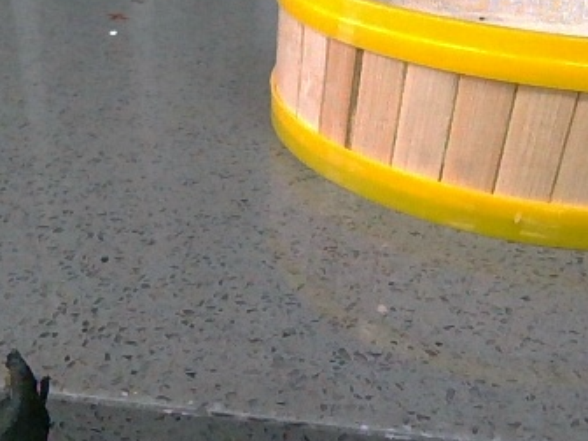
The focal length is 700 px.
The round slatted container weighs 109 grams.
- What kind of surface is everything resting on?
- It is a smooth, shiny grey countertop with dark speckles.
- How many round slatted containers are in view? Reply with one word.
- One
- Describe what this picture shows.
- Part of a round container with wooden slats and yellow bands sits on a speckled grey counter, with a dark object at the lower left edge.
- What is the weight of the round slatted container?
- 109 grams
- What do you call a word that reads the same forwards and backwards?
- A palindrome
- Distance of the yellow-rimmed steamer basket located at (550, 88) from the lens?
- 21.0 cm.
